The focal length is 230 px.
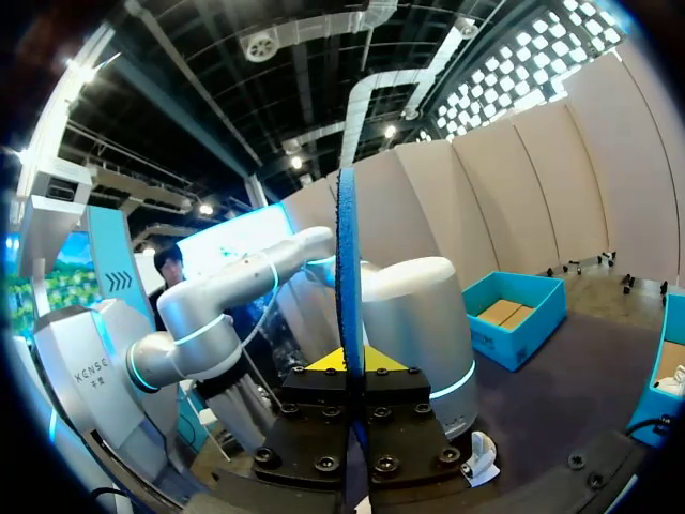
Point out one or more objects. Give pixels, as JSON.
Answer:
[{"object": "insole", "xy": [345, 280]}]

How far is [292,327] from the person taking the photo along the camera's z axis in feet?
7.150

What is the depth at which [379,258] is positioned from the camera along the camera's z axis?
6.521ft

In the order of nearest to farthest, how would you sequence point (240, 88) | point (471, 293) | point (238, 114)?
point (471, 293), point (240, 88), point (238, 114)

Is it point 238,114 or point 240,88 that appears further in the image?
point 238,114

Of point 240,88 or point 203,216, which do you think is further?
point 203,216

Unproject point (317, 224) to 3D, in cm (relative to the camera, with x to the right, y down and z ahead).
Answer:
(-36.6, -35.8, 201.1)

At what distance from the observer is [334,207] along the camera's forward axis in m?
1.972

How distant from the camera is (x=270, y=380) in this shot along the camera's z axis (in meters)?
2.048

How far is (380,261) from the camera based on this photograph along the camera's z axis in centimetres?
199.1

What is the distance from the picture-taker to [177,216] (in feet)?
14.998

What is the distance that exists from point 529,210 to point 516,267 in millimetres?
653

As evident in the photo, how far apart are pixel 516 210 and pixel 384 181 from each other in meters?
1.440

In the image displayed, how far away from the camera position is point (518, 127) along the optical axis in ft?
5.355

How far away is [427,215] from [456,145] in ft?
3.205

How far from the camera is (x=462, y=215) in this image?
2.009 metres

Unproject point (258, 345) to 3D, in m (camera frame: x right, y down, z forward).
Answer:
(-1.006, 0.828, 2.028)

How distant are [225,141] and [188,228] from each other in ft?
8.705
